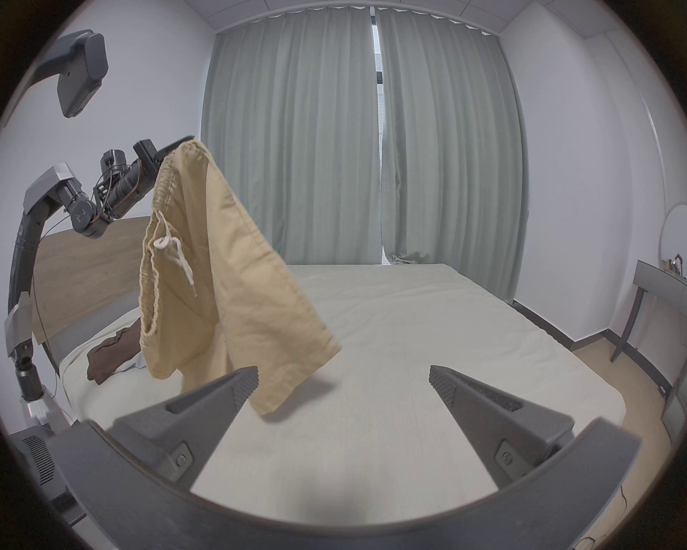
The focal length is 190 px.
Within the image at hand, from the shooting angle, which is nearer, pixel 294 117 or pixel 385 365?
pixel 385 365

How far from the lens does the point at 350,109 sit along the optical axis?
1.100 meters

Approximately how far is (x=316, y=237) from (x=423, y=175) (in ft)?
3.112

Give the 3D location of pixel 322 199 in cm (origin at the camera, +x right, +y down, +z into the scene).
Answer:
(-15.6, -57.4, 133.4)

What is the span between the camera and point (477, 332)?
0.544m

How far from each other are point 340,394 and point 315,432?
101 millimetres

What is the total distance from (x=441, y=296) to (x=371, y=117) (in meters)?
1.326

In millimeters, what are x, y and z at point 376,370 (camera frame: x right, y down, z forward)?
(84, 238, 430)

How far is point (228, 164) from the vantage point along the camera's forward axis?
1.243 m

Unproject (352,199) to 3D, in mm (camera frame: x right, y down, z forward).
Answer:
(75, -566, 1326)

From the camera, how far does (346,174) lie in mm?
1266

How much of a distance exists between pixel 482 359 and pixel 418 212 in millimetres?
1148

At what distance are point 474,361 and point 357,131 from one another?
1.516m

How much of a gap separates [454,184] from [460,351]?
1298 millimetres

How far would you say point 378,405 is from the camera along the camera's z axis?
33.3 centimetres

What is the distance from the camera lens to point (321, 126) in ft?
3.769

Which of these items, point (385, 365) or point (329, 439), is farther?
point (385, 365)

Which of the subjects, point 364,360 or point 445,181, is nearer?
point 364,360

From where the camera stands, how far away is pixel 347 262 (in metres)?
1.507

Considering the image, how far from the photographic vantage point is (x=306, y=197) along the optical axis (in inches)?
52.95

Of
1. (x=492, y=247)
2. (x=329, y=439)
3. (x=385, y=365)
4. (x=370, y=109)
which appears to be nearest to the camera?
(x=329, y=439)

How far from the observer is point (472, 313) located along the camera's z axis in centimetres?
67.0

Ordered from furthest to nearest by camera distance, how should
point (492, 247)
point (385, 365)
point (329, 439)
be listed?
point (492, 247)
point (385, 365)
point (329, 439)
